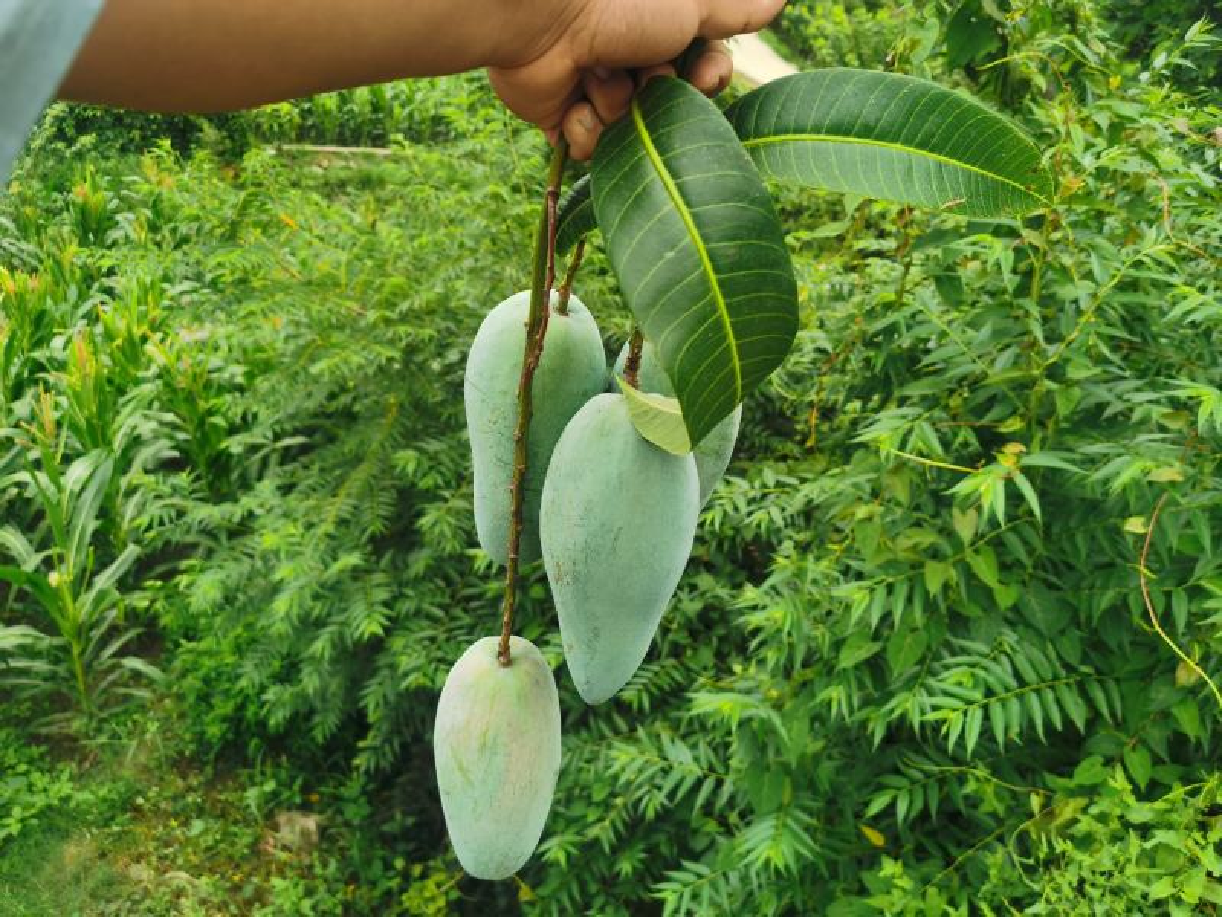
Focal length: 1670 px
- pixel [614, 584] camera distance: 81.8 cm.
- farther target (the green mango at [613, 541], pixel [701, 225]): The green mango at [613, 541].
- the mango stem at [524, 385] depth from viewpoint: 79.4 cm.
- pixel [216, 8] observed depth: 70.3 cm.
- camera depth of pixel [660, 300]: 68.5 cm.
